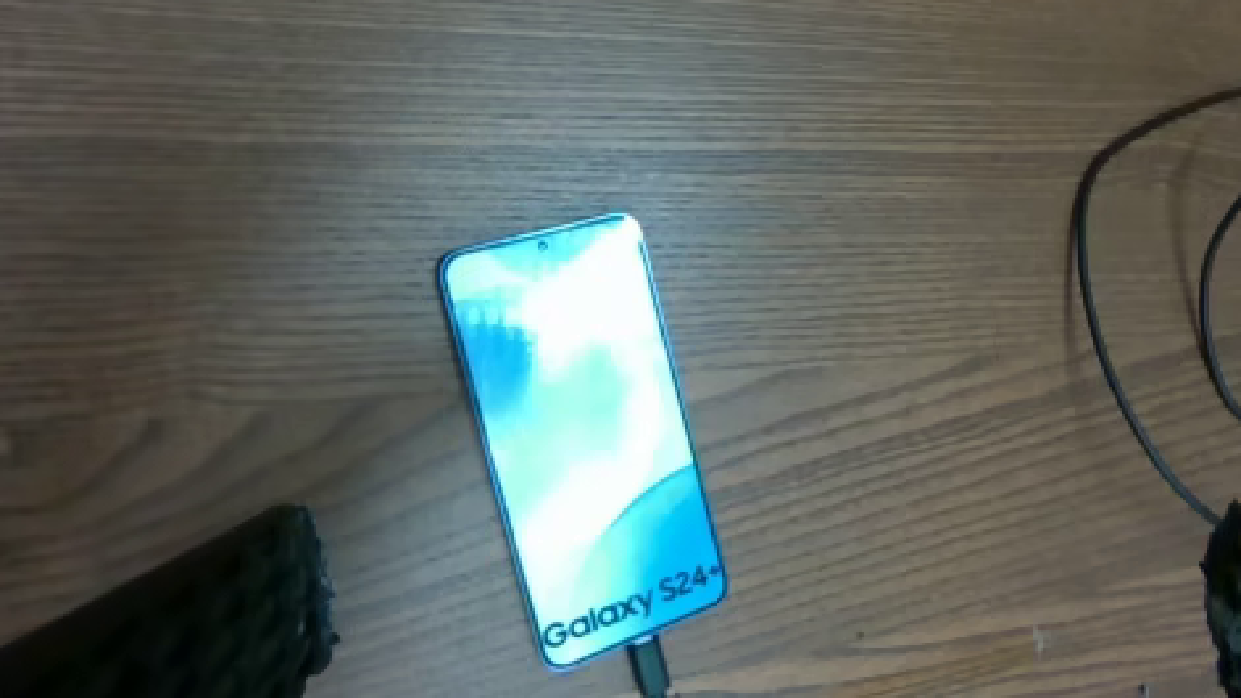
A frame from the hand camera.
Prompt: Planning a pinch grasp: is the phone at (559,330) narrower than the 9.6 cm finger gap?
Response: yes

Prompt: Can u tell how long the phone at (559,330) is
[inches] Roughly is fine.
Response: 6

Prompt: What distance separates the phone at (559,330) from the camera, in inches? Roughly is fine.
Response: 12

